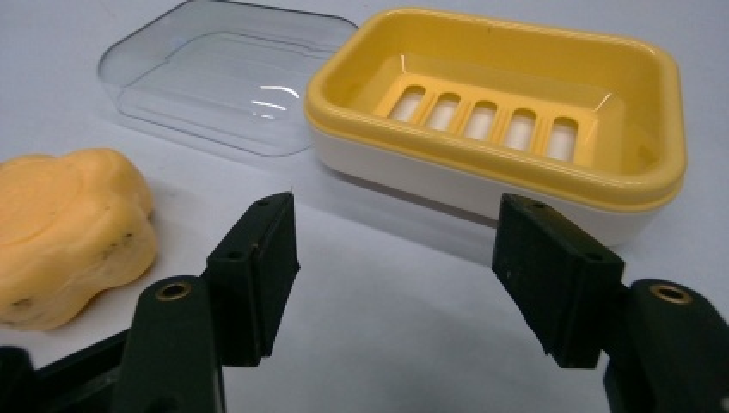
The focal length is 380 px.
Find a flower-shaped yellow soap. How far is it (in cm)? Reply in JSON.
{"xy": [76, 233], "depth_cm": 11.1}
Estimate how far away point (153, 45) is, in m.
0.250
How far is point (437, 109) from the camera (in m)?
0.179
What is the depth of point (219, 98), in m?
0.206
